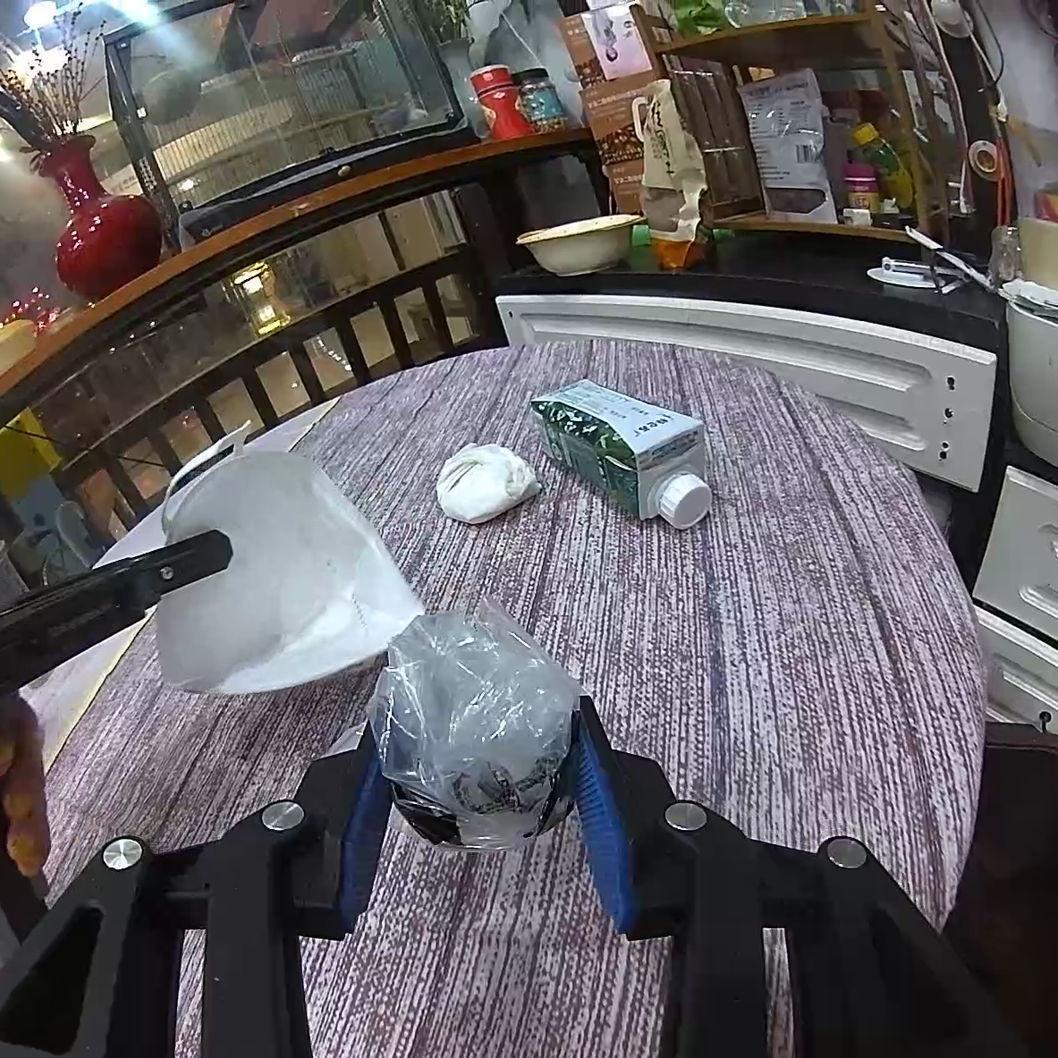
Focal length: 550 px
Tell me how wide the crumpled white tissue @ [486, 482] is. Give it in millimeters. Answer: 61 millimeters
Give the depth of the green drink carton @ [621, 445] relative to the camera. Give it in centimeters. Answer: 26.1 centimeters
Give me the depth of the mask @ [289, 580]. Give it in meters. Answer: 0.245 meters
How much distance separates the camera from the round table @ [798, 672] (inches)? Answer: 7.4 inches
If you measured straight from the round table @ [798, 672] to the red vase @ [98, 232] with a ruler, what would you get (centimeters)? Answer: 117.8 centimeters
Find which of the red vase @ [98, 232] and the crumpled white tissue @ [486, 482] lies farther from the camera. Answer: the red vase
